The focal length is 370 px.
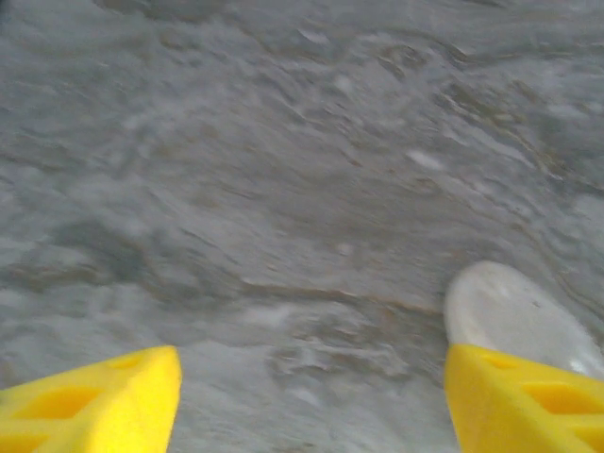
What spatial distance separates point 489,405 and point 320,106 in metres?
0.326

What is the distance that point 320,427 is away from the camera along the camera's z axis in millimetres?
261

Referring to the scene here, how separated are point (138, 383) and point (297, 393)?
0.710ft

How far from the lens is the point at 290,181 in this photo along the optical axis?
0.329 metres

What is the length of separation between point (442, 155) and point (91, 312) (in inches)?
12.86

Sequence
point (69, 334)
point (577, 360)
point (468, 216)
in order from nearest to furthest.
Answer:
point (577, 360) → point (69, 334) → point (468, 216)

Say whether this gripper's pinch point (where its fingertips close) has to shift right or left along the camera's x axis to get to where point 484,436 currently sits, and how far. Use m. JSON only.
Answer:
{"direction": "right", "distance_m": 0.034}

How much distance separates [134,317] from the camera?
11.25 inches

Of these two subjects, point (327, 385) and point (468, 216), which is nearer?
point (327, 385)

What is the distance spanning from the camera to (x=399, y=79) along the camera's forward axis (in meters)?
0.371

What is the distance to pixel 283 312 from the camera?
28.9cm

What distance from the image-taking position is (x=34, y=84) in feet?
1.196

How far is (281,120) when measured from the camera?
1.156 feet

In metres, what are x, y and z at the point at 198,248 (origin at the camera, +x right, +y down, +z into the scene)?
(-0.089, 0.018, 0.306)

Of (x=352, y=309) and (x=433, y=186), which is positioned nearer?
(x=352, y=309)

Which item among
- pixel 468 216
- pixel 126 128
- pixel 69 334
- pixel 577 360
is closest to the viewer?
pixel 577 360

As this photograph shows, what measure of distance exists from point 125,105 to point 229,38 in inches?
5.05

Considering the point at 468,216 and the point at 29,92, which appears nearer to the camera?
the point at 468,216

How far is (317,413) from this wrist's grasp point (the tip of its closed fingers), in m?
0.197

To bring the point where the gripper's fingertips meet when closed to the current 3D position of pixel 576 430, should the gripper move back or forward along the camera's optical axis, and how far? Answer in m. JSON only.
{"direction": "back", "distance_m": 0.037}

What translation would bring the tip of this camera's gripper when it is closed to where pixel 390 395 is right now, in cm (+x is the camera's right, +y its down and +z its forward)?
(6.0, 8.8, 17.5)

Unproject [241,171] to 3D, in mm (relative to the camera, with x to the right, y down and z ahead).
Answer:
(-59, -50, 332)

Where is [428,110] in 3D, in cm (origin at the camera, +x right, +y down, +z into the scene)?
(11.9, -11.3, 35.8)

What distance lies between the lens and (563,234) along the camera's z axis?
1.032 ft

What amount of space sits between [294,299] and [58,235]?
0.680ft

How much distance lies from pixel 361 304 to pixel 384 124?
173 millimetres

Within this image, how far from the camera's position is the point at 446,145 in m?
0.344
